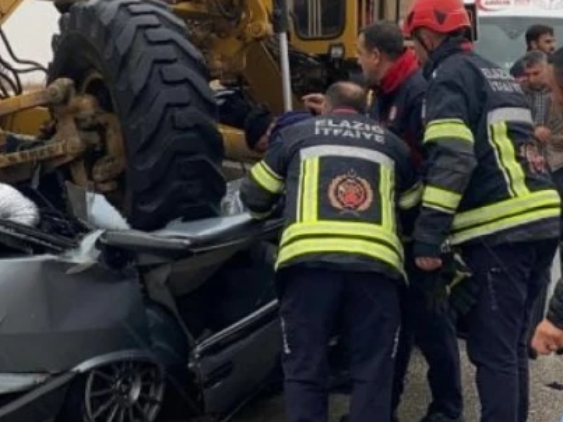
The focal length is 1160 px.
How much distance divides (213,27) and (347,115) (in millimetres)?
2351

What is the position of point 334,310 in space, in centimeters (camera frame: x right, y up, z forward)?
(19, -36, 431)

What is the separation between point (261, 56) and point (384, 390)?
295cm

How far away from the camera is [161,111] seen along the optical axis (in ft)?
16.3

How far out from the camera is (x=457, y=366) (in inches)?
200

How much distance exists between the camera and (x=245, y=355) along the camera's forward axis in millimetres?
4912

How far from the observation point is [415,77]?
4810 mm

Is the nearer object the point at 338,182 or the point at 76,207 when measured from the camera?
the point at 338,182

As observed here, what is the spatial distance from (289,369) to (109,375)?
0.83m

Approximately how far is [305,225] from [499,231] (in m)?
0.73

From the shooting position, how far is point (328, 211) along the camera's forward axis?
4.21 meters

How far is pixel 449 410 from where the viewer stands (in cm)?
507

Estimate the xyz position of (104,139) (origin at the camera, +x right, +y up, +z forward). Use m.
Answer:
(-0.83, 0.34, 5.43)

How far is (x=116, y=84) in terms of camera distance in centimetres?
504

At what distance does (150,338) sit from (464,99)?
1638 mm

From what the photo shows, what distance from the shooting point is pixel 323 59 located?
746cm

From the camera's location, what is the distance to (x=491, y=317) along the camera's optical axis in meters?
4.38

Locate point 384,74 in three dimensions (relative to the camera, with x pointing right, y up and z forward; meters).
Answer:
(0.43, 0.57, 4.83)

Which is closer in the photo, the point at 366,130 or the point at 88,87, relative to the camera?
the point at 366,130

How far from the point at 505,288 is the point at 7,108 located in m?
2.40

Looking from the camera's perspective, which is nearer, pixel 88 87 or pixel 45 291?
pixel 45 291
